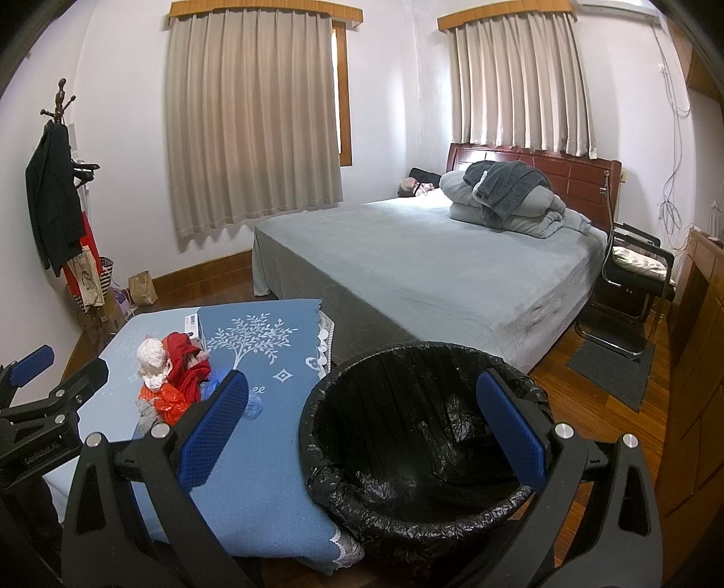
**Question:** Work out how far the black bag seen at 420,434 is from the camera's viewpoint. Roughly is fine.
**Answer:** 44 centimetres

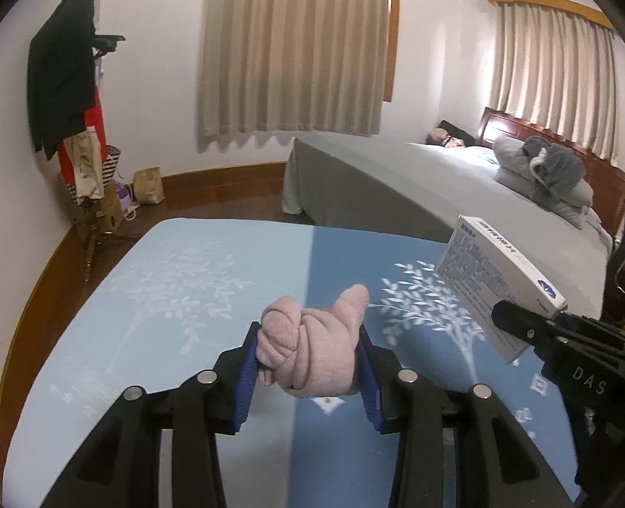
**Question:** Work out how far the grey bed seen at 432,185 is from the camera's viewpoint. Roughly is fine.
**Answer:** 85 centimetres

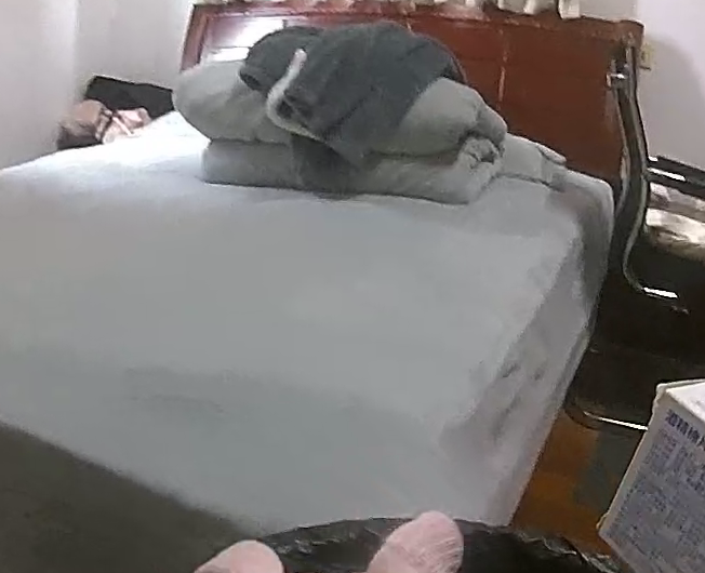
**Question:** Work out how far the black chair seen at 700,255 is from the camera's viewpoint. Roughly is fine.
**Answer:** 134 centimetres

